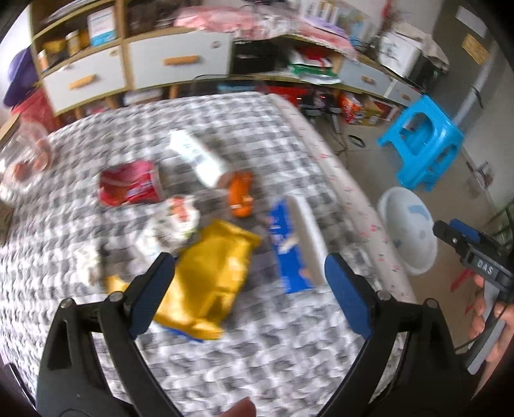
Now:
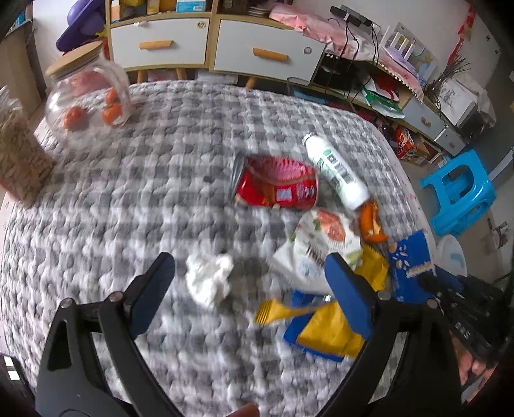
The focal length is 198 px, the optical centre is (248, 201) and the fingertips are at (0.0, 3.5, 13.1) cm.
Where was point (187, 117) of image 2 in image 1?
[87, 149]
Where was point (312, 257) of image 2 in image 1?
[157, 240]
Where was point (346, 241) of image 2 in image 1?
[191, 220]
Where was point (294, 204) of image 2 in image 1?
[141, 198]
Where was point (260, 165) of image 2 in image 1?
[115, 174]
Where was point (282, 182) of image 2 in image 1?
[133, 183]
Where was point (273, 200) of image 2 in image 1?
[125, 199]
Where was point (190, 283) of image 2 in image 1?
[78, 271]
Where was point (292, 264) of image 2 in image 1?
[145, 248]
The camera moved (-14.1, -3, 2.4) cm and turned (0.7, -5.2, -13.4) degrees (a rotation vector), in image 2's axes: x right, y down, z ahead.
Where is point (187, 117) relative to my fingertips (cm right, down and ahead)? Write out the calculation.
Same point in image 1: (87, 149)
Lens distortion: too large to triangulate
Estimated depth ≈ 24.8 cm
Right of the camera ≈ -8.5 cm
Down from the camera ≈ -11.7 cm
From the fingertips = (right, down, depth) − fingertips = (-8.5, -11.7, 24.8) − (0.0, 3.5, 13.1) = (-8.5, -15.2, 11.7) cm
Between the fingers? no
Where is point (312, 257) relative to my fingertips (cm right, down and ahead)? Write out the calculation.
Same point in image 1: (157, 240)
Lens distortion: too large to triangulate
Estimated depth ≈ 16.7 cm
Right of the camera ≈ 5.7 cm
Down from the camera ≈ 5.0 cm
From the fingertips = (right, down, depth) − fingertips = (5.7, 5.0, 16.7) − (0.0, 3.5, 13.1) = (5.7, 1.5, 3.6) cm
Between the fingers? no
